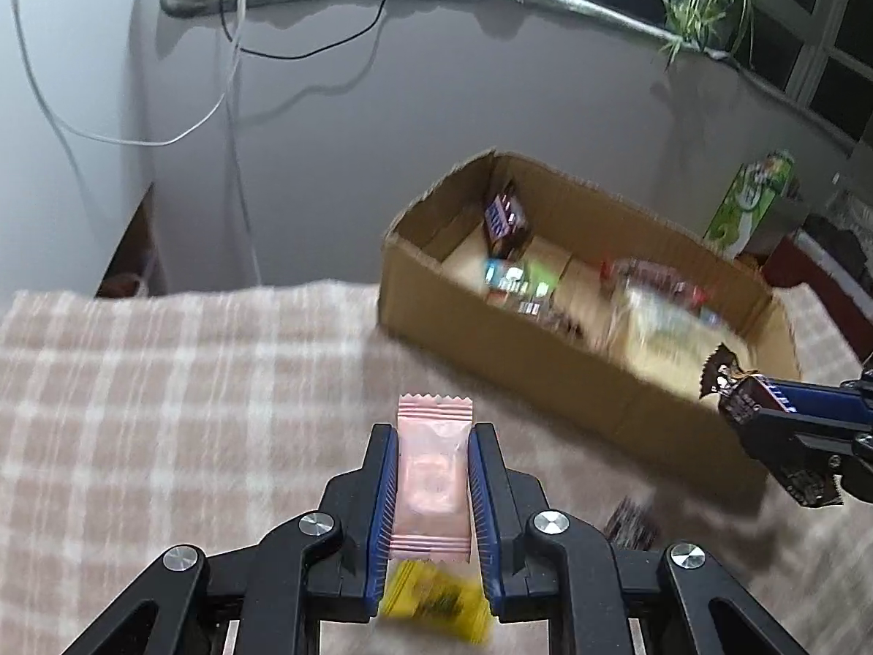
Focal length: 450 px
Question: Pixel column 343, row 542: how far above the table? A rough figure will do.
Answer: Its height is 4 inches.

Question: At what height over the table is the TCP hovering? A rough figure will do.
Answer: The tips are 3 inches up.

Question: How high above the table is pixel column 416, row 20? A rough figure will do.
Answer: Its height is 4 inches.

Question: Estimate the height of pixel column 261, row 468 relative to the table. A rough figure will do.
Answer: It's 0 inches up.

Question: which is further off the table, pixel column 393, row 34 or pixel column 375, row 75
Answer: It's pixel column 393, row 34.

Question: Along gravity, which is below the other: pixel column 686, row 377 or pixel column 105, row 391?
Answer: It's pixel column 105, row 391.

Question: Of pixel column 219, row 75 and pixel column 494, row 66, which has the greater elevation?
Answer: It's pixel column 494, row 66.

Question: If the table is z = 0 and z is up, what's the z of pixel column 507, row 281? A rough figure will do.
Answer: It's 1 inch up.

